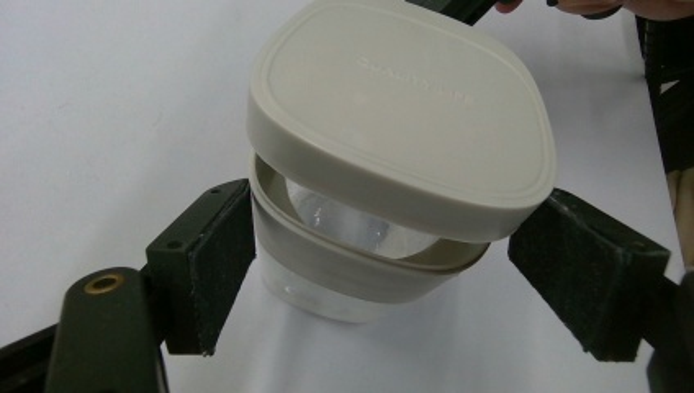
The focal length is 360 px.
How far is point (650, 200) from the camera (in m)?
0.250
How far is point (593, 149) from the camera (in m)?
0.261
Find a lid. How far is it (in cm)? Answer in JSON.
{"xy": [398, 121], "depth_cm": 7.5}
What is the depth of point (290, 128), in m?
0.067
